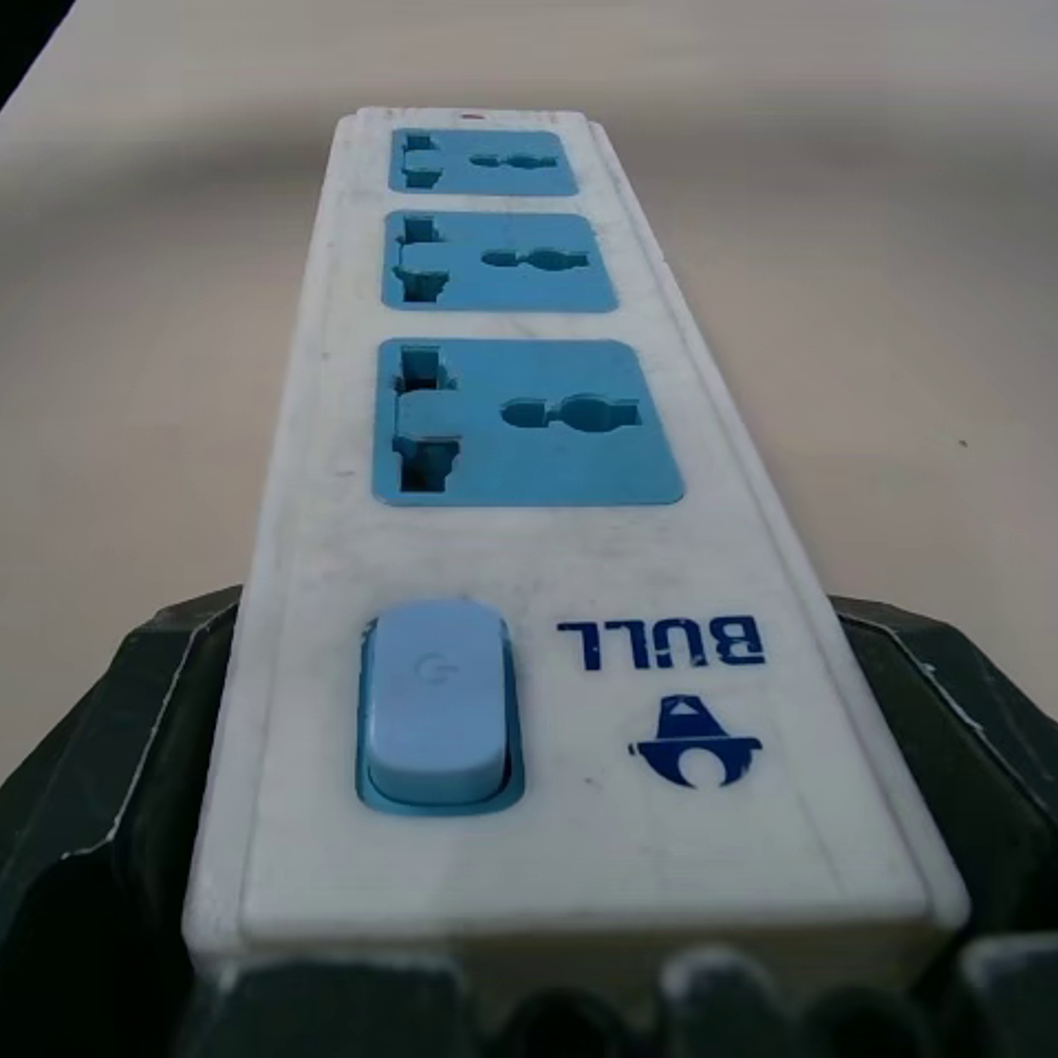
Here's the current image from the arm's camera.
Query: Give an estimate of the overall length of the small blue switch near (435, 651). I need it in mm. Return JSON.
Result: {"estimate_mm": 16}
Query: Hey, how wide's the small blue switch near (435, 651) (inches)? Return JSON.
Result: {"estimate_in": 0.4}
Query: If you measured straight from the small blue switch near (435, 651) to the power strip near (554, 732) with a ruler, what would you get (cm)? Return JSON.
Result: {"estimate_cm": 1.1}
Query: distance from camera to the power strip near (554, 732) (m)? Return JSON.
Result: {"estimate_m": 0.066}
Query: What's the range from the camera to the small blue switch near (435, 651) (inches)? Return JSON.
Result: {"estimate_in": 2.7}
